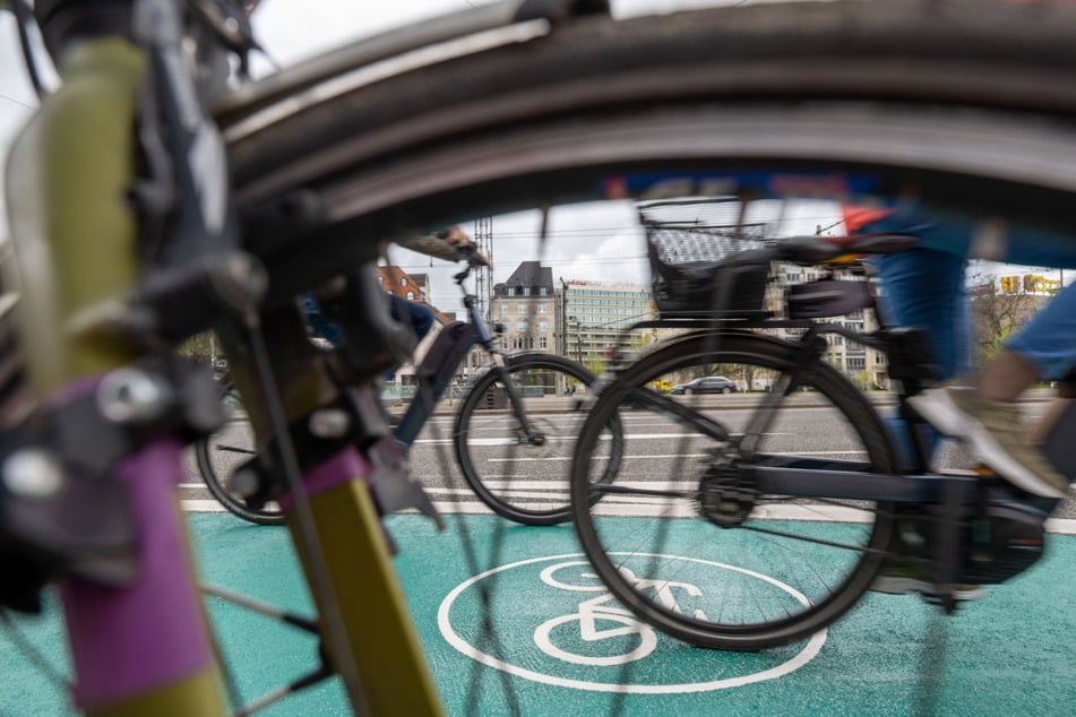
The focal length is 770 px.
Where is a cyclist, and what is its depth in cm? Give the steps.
Location: (948, 333)
Endpoints: (914, 193), (924, 590)
Size in the image = sqrt((924 - 914)^2 + (590 - 193)^2) = 397 px
True size ≈ 92.9 cm
Depth = focal length * true size / size in the image = 770 * 92.9 / 397 = 180.2 cm
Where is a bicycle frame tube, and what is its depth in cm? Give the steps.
Location: (437, 376)
Endpoints: (399, 443), (473, 311)
Size in the image = sqrt((473 - 399)^2 + (443 - 311)^2) = 151 px
True size ≈ 53.0 cm
Depth = focal length * true size / size in the image = 770 * 53.0 / 151 = 270.3 cm
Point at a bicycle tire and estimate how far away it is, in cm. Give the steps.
Location: (707, 502)
Endpoints: (578, 446), (879, 563)
Size in the image = sqrt((879 - 578)^2 + (563 - 446)^2) = 323 px
True size ≈ 73.7 cm
Depth = focal length * true size / size in the image = 770 * 73.7 / 323 = 175.7 cm
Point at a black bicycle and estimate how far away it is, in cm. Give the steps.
Location: (778, 458)
Endpoints: (650, 227), (948, 607)
Size in the image = sqrt((948 - 650)^2 + (607 - 227)^2) = 483 px
True size ≈ 104.1 cm
Depth = focal length * true size / size in the image = 770 * 104.1 / 483 = 166.0 cm
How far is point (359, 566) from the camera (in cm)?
80.4
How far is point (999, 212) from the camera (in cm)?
68.6
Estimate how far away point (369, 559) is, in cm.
80.4
